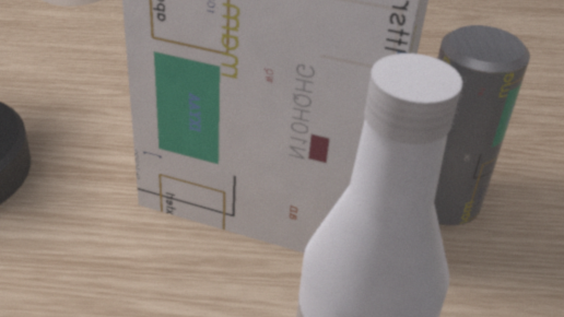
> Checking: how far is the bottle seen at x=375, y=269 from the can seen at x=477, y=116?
Approx. 21.9 cm.
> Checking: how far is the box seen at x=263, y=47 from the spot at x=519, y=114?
Approx. 31.4 cm.
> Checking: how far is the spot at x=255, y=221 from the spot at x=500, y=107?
Approx. 17.1 cm.
